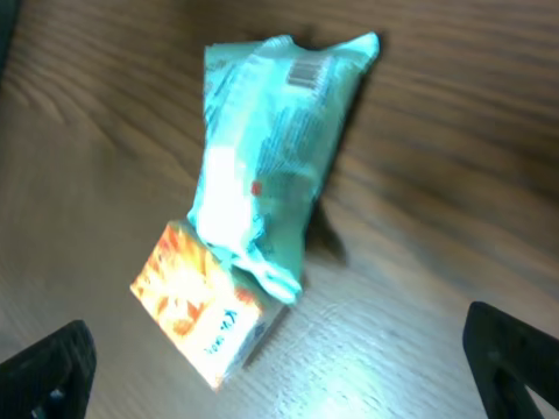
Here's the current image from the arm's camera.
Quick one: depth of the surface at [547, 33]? 14.6 cm
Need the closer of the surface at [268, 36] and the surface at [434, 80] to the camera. the surface at [434, 80]
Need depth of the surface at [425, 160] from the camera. 16.4 cm
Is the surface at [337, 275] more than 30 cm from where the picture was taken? no
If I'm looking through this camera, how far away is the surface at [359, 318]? 17.3 cm
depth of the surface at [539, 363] 7.2 cm
